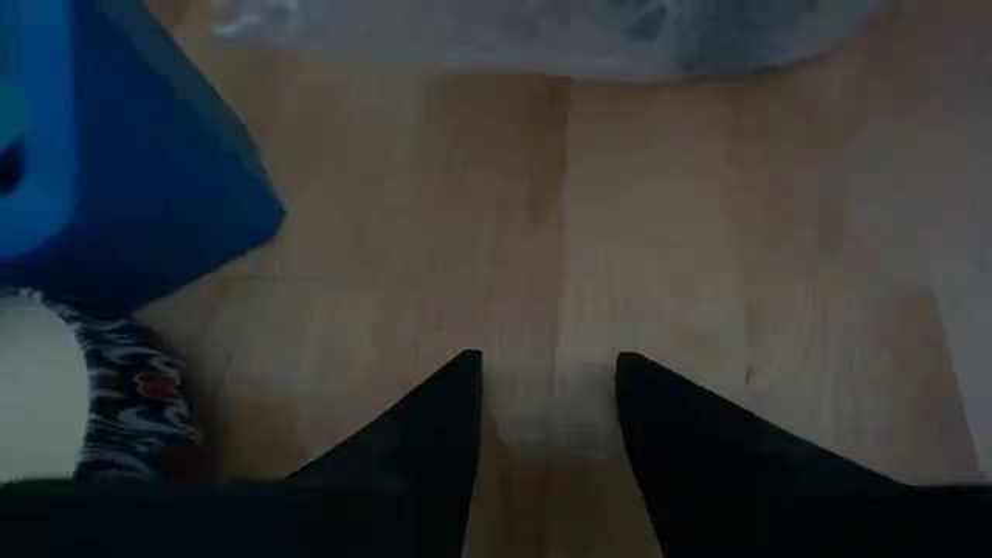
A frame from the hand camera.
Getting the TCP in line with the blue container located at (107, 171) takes 8.2 centimetres left and 4.4 centimetres up.
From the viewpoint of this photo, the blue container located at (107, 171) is 9.1 centimetres away.
